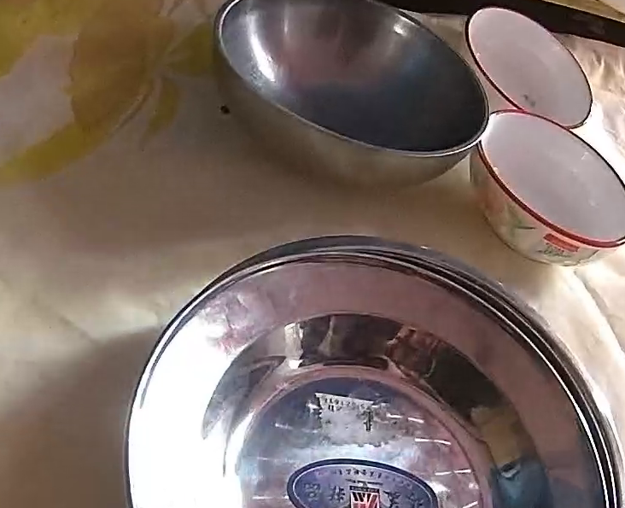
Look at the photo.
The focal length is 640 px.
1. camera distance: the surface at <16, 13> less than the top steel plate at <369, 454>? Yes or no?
No.
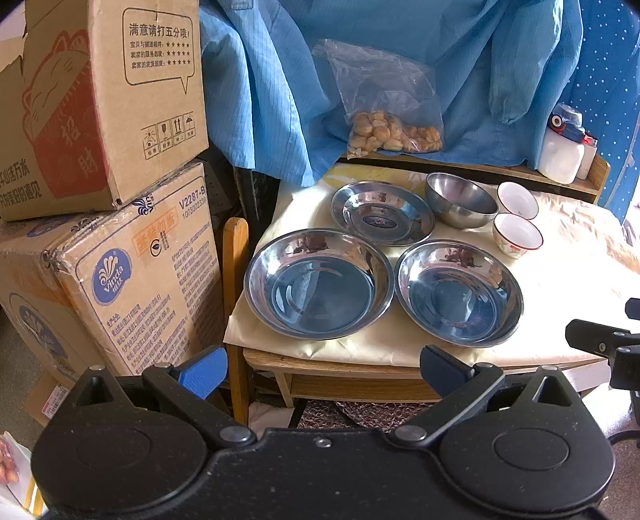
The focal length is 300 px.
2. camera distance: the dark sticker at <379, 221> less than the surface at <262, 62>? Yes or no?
No.
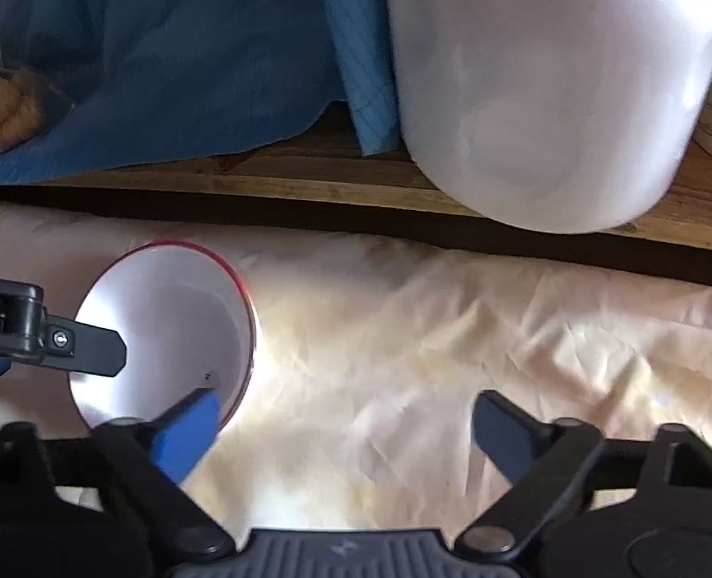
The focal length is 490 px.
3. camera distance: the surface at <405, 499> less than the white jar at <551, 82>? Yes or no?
No.
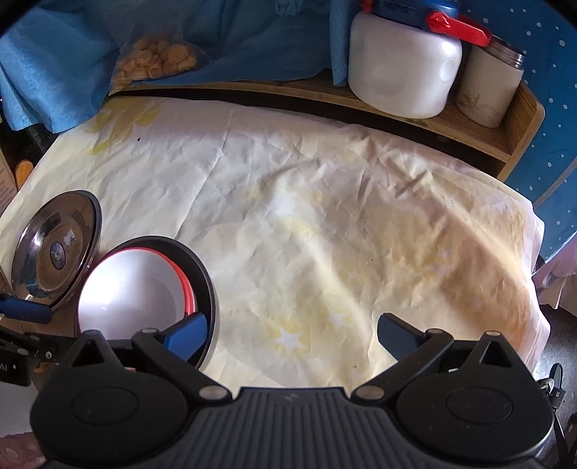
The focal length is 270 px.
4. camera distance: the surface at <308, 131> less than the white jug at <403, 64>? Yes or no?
No.
